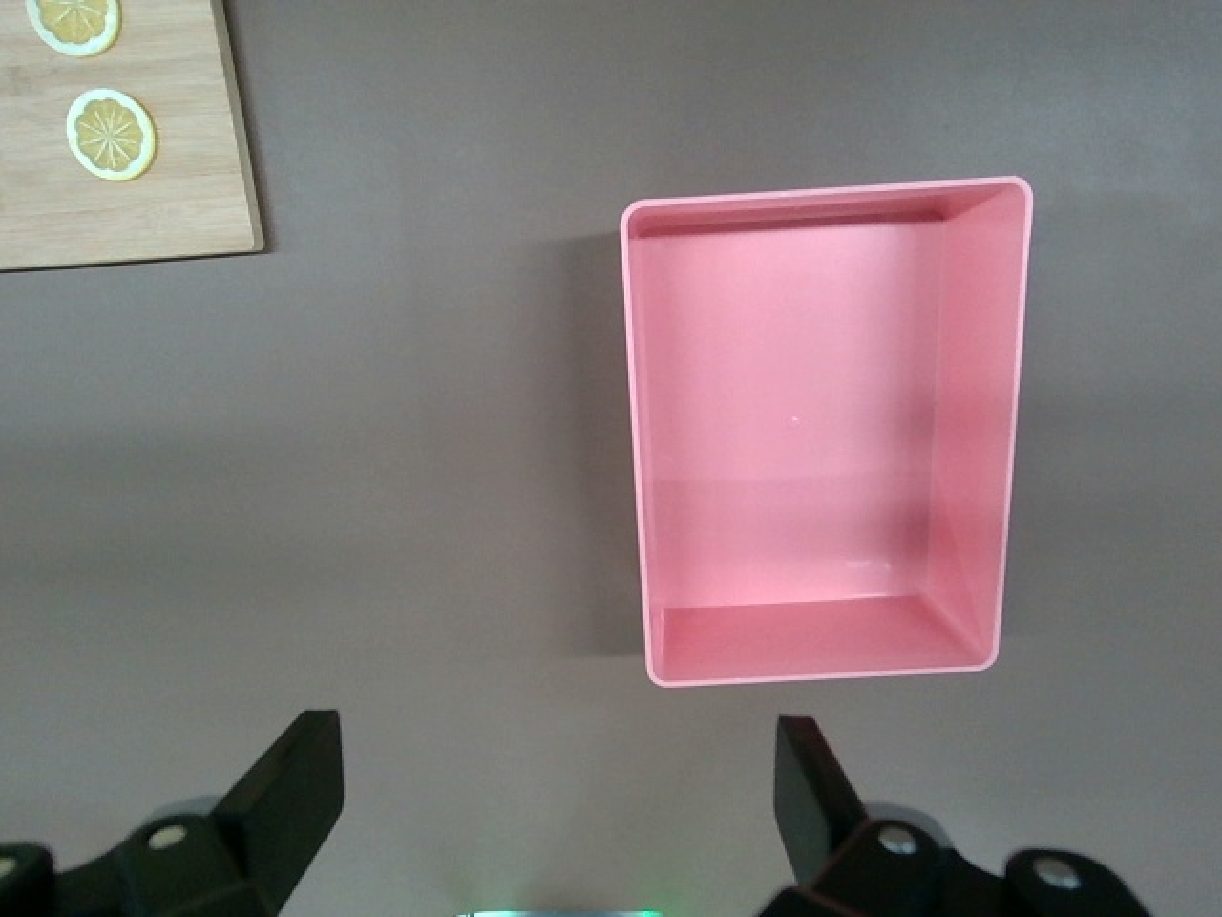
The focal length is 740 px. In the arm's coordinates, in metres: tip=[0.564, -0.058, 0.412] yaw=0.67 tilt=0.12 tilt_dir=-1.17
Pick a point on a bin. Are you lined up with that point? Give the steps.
Bin: at (821, 430)
Where the gripper would land: (613, 414)
Error right in the picture ≈ 0.160 m
Error up in the picture ≈ -0.013 m
Picture right, in the arm's axes = (cos(yaw), sin(yaw)) = (cos(0.67), sin(0.67)) = (0.784, 0.621)
Picture up, in the arm's axes = (-sin(yaw), cos(yaw)) = (-0.621, 0.784)
Move = error right × picture right + error up × picture up = 0.160 × (0.784, 0.621) + (-0.013) × (-0.621, 0.784) = (0.134, 0.089) m
New position = tip + move = (0.564, -0.058) + (0.134, 0.089) = (0.698, 0.031) m
Distance to move = √(0.134² + 0.089²) = 0.161 m
Lined up (within 0.02 m)? 0.161 ≥ 0.02, so no
